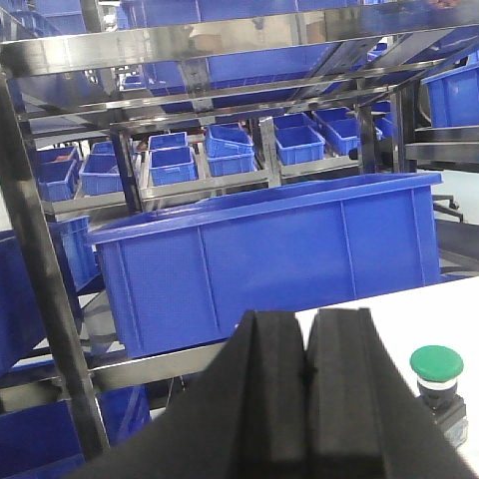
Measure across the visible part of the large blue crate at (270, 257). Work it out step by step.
True size ≈ 44.2 cm
Edges: (107, 294), (435, 220)
Size in pixels = √((435 − 107)² + (294 − 220)²) = 336 px
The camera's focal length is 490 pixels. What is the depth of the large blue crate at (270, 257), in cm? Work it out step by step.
Distance from the camera = focal length × true size / size in pixels = 490 × 44.2 / 336 = 64.5 cm
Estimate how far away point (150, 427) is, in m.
0.07
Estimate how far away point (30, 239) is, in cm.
58.4
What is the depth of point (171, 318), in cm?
63.7
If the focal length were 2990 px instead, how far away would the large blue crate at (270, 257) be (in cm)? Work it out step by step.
Distance from the camera = focal length × true size / size in pixels = 2990 × 44.2 / 336 = 393.3 cm
